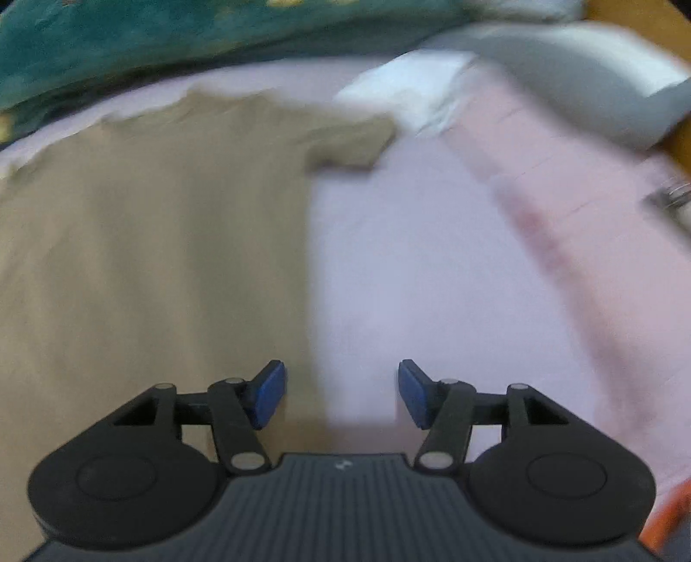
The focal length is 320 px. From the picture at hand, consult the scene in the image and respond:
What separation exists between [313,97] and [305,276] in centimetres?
37.6

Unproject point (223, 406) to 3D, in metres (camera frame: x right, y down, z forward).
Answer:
(-0.031, 0.031, 0.075)

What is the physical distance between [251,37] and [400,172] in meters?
0.453

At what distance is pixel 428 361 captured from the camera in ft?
0.593

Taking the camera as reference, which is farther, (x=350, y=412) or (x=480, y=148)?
(x=480, y=148)

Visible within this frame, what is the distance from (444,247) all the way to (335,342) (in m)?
0.116

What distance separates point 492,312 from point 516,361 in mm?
39

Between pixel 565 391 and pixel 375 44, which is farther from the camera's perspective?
pixel 375 44

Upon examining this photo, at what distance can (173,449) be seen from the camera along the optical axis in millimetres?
51

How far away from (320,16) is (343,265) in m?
0.559

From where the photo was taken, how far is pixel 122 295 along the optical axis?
15.3 centimetres

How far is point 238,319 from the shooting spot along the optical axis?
187 mm

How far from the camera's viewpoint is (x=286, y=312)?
0.645ft

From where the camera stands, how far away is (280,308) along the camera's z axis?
0.650 feet

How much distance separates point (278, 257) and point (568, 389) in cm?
21.9

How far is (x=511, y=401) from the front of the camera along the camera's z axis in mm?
80

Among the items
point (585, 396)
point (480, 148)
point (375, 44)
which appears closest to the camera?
point (585, 396)

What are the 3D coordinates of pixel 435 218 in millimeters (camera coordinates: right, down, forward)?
(79, -58, 263)

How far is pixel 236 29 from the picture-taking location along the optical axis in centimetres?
44.0

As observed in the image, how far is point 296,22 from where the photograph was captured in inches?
18.04

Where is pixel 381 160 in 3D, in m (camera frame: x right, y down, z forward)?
(0.041, -0.134, 0.325)

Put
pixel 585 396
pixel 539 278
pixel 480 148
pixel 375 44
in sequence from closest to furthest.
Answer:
1. pixel 585 396
2. pixel 539 278
3. pixel 480 148
4. pixel 375 44

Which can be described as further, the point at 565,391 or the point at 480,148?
the point at 480,148
